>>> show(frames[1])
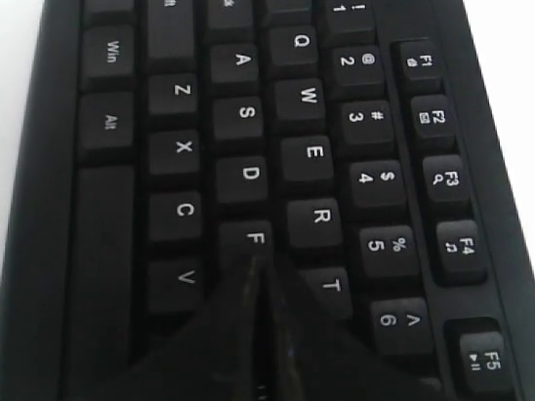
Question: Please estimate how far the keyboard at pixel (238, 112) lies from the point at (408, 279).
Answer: roughly 67 mm

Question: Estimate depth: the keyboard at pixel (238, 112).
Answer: roughly 143 mm

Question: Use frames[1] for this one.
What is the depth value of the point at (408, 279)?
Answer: roughly 130 mm

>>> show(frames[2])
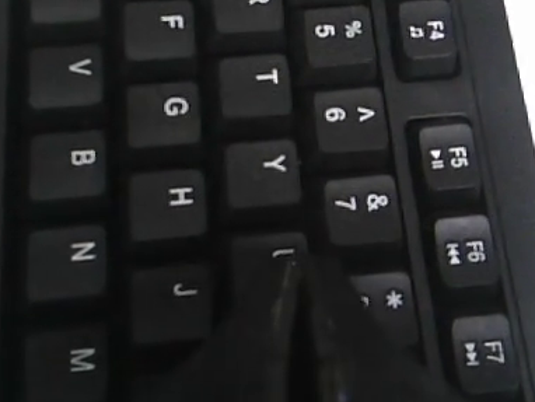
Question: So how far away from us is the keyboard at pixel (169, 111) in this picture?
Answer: roughly 141 mm

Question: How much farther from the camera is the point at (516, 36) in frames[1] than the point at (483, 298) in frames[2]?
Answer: 39 mm

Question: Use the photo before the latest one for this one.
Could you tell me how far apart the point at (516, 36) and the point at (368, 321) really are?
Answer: roughly 119 mm

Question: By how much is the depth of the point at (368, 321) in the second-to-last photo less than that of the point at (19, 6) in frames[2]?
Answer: 20 mm

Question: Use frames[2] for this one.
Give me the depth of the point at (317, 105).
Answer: roughly 141 mm

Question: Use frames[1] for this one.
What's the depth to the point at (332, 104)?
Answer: roughly 145 mm

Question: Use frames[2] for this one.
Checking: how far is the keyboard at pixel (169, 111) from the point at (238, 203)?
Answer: roughly 24 mm

